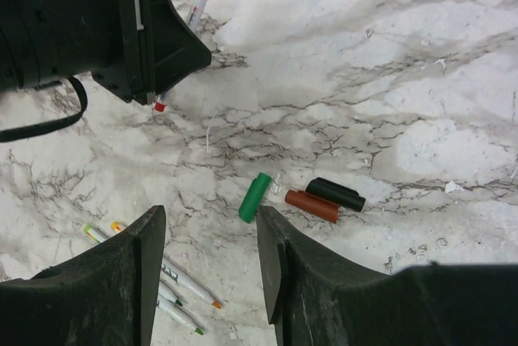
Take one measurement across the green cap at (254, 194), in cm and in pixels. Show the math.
Physical size ≈ 4.1 cm
Endpoints: (242, 219), (265, 174)
Size in pixels = √((265 - 242)² + (219 - 174)²) = 51 px
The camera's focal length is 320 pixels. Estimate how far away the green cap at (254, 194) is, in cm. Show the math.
Depth = focal length · physical size / size in pixels = 320 · 4.1 / 51 = 25.7 cm
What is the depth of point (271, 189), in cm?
26.1
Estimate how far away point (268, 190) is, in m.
0.26
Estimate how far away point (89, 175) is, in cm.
34.9
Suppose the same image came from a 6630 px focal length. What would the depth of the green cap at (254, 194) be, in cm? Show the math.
Depth = focal length · physical size / size in pixels = 6630 · 4.1 / 51 = 533.0 cm
